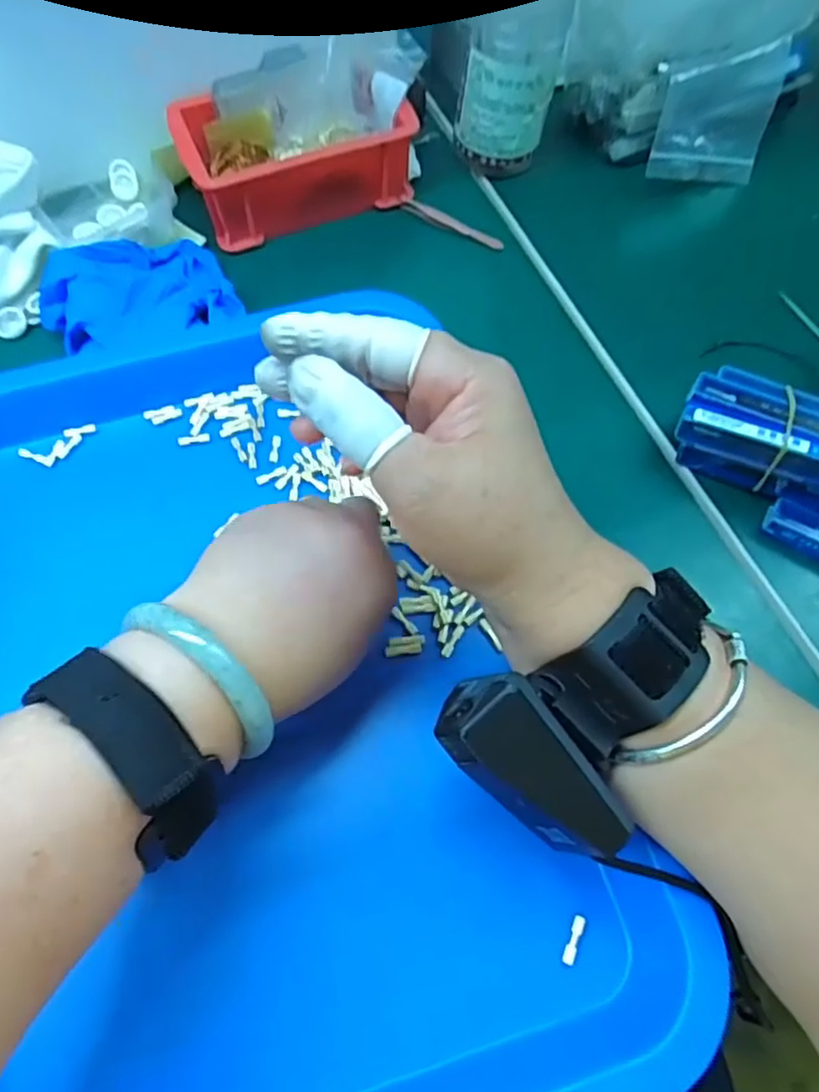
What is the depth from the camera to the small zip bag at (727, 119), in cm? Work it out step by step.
Edge pixels: (779, 39), (741, 185)
Actual size across the line of sight ≈ 10.2 cm
Size in the image = √((779 - 741)² + (185 - 39)²) = 151 px
Focal length ≈ 660 px
Distance from the camera = focal length × actual size / size in the image = 660 × 10.2 / 151 = 44.6 cm
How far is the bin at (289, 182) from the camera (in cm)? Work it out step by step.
Edge pixels: (167, 120), (418, 129)
Actual size across the line of sight ≈ 17.1 cm
Size in the image = √((418 - 167)² + (129 - 120)²) = 251 px
Distance from the camera = focal length × actual size / size in the image = 660 × 17.1 / 251 = 45.0 cm
